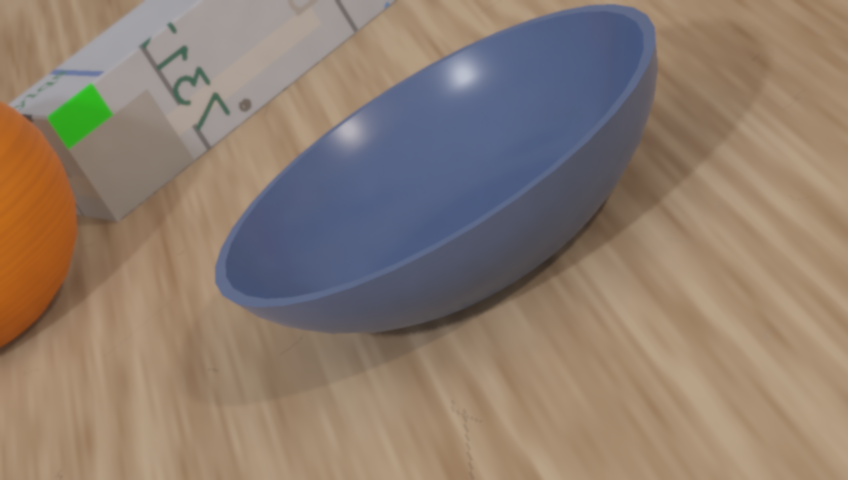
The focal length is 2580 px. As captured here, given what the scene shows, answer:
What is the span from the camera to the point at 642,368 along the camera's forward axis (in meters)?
0.517

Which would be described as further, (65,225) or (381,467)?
(65,225)

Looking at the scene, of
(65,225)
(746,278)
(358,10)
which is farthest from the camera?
(358,10)

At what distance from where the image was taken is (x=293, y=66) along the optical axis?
813 mm

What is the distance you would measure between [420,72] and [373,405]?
0.116 meters

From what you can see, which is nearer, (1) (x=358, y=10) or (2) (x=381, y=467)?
(2) (x=381, y=467)

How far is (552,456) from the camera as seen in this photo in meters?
0.505

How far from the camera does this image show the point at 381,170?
2.136 feet

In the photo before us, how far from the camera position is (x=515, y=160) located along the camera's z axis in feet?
2.093

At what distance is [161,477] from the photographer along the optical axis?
60.2 centimetres

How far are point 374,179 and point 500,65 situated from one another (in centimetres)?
4.3

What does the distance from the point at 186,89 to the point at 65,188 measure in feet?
0.236

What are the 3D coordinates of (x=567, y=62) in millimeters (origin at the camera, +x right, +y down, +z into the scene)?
(35, -44, 635)

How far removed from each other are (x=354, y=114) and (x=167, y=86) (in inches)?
5.93

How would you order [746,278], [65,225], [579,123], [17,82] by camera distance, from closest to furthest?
[746,278]
[579,123]
[65,225]
[17,82]

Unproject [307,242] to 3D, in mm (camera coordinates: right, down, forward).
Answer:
(-29, 1, 636)

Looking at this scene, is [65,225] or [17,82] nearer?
[65,225]

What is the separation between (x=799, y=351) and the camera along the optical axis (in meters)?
0.488

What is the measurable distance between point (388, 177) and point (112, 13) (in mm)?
404

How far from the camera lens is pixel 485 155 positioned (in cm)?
64.5

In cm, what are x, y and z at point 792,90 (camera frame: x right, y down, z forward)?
(8.5, -3.4, 59.5)

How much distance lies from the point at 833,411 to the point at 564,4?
0.293 metres

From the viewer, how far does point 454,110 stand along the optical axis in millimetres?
652
